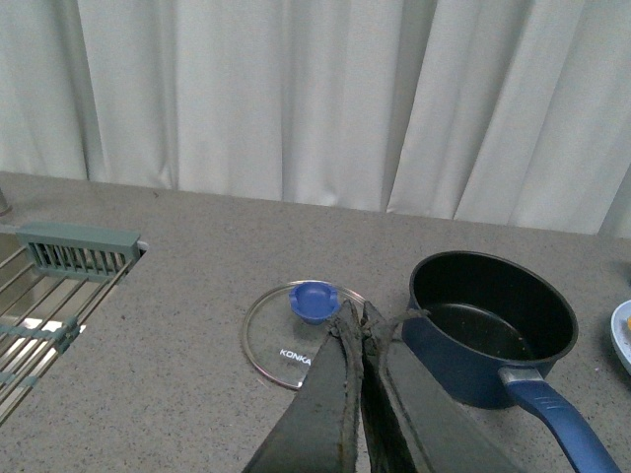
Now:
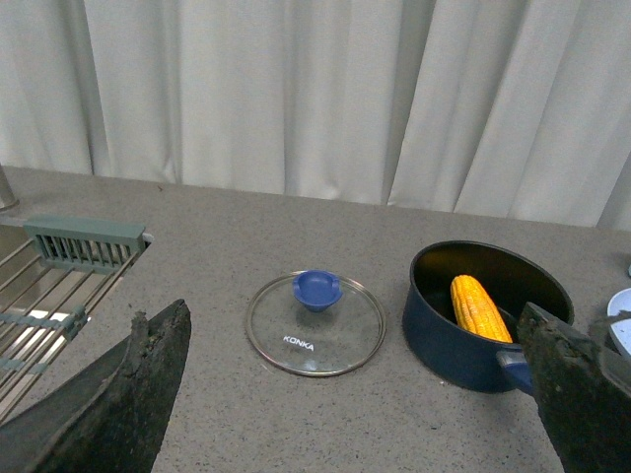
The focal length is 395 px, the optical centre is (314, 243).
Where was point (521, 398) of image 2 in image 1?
[523, 415]
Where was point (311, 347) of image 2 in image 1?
[308, 361]
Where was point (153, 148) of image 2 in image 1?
[149, 153]
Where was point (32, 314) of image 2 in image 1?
[24, 324]
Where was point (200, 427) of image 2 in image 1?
[193, 446]
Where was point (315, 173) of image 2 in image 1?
[313, 180]
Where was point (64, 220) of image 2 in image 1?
[58, 227]
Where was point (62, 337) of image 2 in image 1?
[53, 349]
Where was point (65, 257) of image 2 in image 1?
[59, 265]
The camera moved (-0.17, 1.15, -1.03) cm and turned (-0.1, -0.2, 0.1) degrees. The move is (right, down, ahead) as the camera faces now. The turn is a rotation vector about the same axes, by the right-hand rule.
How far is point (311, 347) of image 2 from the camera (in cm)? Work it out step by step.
Match in image 1: (308, 361)
Lens distortion: small
With the camera's turn undone = (308, 361) rotated by (0.1, 0.2, -0.1) degrees = (310, 360)
Disparity in y = 360 − 347 = 13 px
Pixels from centre = 360 − 243 = 117 px
Depth = (focal length × move down − pixels from centre × move ahead) ÷ disparity = (395 × 1.15 − 117 × (-1.03)) ÷ 13 = (454.25 − (-120.51)) ÷ 13 = 574.76 ÷ 13 = 44.2 cm
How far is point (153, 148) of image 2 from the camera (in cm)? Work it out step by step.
Match in image 1: (149, 153)
Lens distortion: small
With the camera's turn undone = (149, 153) rotated by (0.1, 0.2, -0.1) degrees = (150, 153)
Disparity in y = 153 − 148 = 5 px, too small to triangulate
Estimated depth ≈ 73.4 cm
